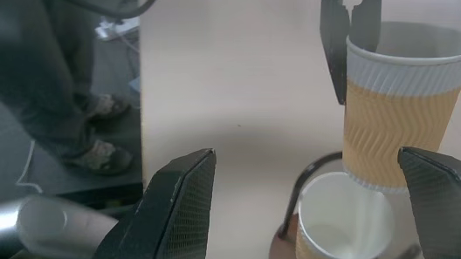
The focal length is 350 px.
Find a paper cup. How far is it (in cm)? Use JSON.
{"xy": [404, 85], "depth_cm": 17.2}
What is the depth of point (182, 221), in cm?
7.2
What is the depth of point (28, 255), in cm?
36.9
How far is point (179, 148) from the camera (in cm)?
39.3
